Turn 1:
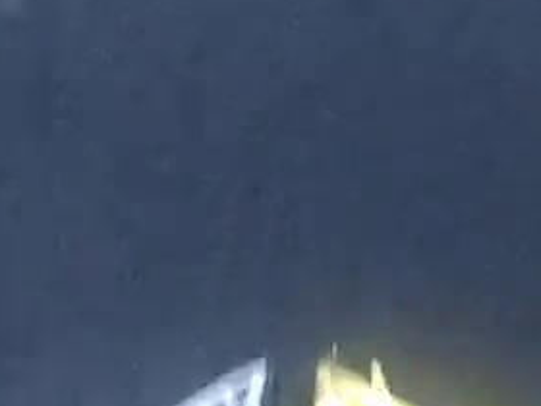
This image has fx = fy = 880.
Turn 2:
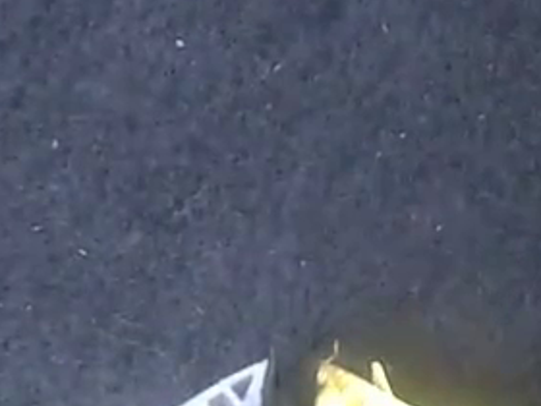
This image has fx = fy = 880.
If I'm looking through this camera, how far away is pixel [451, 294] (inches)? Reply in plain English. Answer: 5.6 inches from the camera.
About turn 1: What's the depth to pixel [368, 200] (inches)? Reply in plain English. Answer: The depth is 9.2 inches.
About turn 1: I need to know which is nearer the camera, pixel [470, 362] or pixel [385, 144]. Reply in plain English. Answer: That would be pixel [470, 362].
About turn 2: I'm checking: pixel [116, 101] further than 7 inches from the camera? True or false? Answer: false
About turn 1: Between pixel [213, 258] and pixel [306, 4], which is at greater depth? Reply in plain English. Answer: Pixel [306, 4] is the farther one.
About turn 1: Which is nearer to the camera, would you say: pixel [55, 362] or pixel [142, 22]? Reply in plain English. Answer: Should be pixel [55, 362].
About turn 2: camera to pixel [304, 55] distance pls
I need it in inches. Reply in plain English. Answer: Around 5.7 inches.
